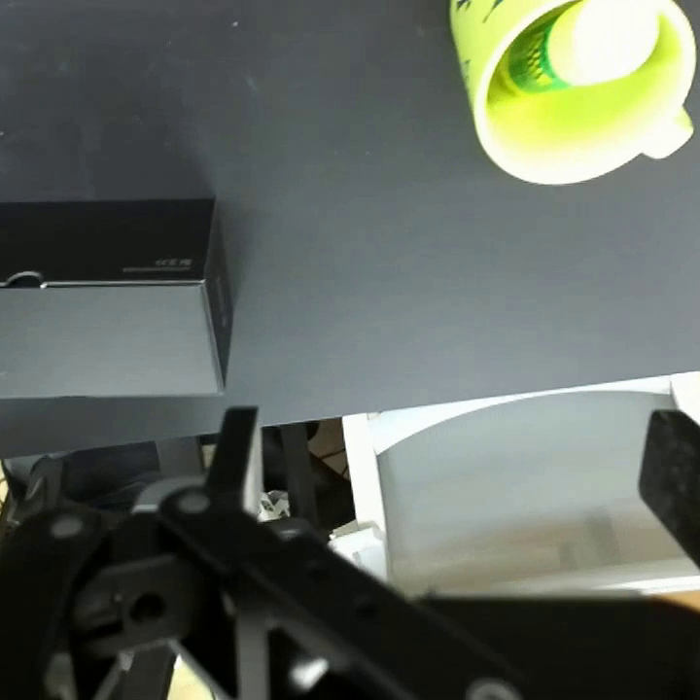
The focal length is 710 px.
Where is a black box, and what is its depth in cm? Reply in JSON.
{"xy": [36, 335], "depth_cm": 42.7}
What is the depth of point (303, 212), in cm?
45.9
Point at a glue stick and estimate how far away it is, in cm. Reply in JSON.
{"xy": [601, 45], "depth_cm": 26.2}
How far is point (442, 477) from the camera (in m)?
1.056
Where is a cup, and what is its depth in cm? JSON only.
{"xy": [553, 146], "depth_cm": 32.9}
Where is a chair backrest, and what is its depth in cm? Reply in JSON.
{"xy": [523, 477], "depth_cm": 102.1}
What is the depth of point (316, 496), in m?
1.261
